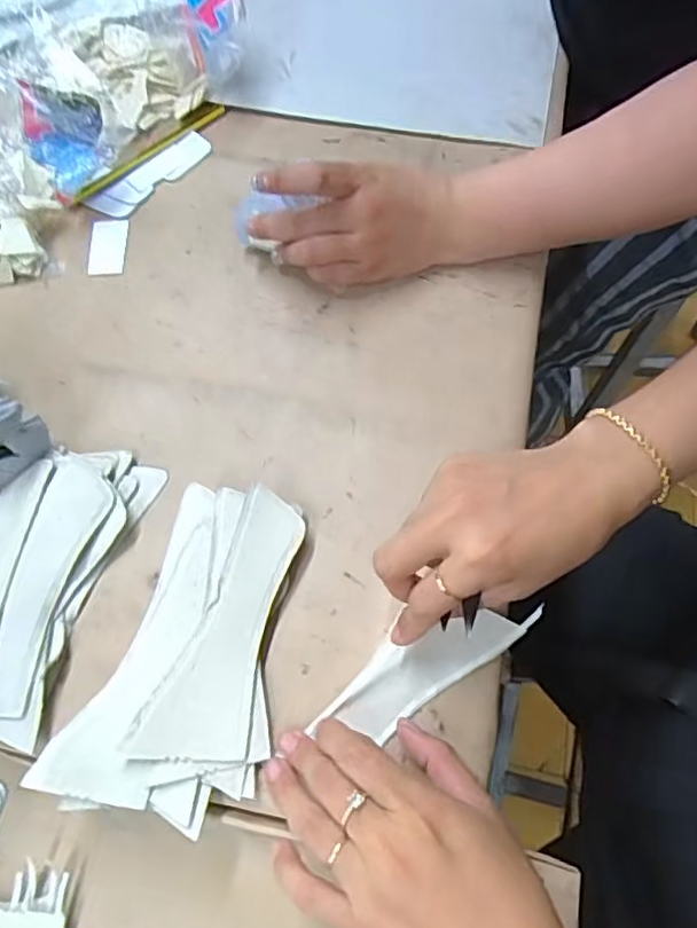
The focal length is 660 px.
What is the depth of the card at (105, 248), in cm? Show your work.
Opposite edges: (110, 220), (105, 276)
True size ≈ 4.3 cm
Size in the image = √((110 − 105)² + (276 − 220)²) = 56 px
Depth = focal length × true size / size in the image = 660 × 4.3 / 56 = 50.7 cm
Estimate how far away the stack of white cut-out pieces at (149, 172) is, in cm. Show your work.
Opposite edges: (100, 213), (208, 141)
True size ≈ 10.7 cm
Size in the image = √((208 − 100)² + (213 − 141)²) = 130 px
Depth = focal length × true size / size in the image = 660 × 10.7 / 130 = 54.3 cm
